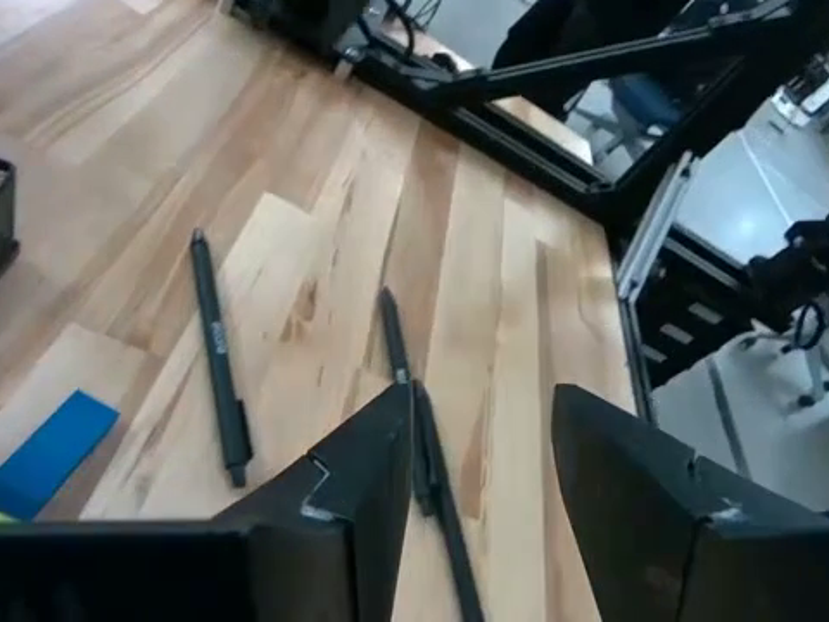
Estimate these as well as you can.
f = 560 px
Looking at the small blue block, how wide is it? Give it in mm. No need to be exact. Write numbers in words. -> Twenty millimetres.
Find the depth of the small blue block. Give it in mm. No need to be exact. Write numbers in words. -> Two hundred two millimetres.
